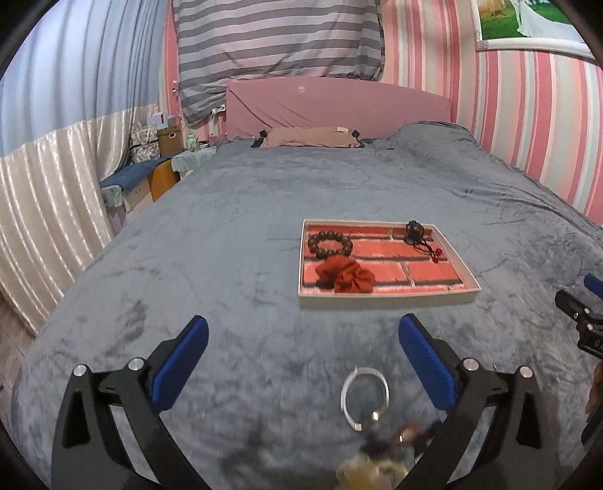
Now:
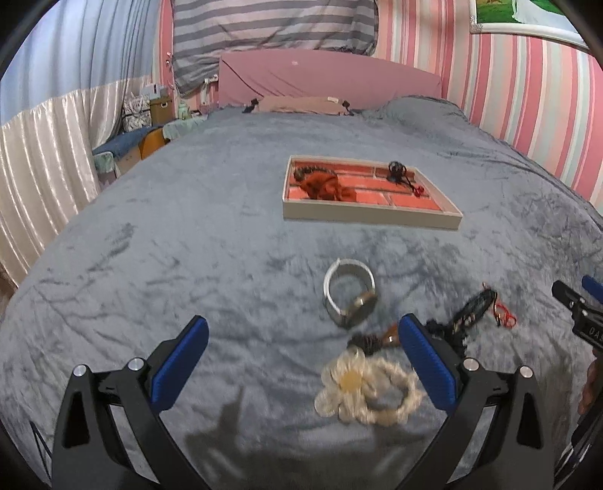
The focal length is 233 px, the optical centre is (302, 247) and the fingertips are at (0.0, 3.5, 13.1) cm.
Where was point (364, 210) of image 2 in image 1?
[382, 299]
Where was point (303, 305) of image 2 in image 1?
[321, 412]
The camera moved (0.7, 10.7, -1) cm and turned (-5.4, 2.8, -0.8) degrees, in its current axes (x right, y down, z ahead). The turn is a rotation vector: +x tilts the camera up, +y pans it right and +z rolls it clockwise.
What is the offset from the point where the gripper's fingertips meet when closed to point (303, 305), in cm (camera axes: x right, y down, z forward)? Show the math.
In image 1: (321, 412)
Lens distortion: too large to triangulate
Estimated depth: about 24.4 cm
Right of the camera = (x - centre x) * depth / focal length = (303 - 302) * 24.4 / 233 = 0.1 cm
Down from the camera = (y - centre y) * depth / focal length = (305 - 247) * 24.4 / 233 = 6.1 cm
Offset = (right, down, depth) - fingertips = (0.1, 6.1, 24.4) - (0.0, 3.5, 13.1) = (0.1, 2.6, 11.3) cm
If I closed now, would that point be between the fingertips? no
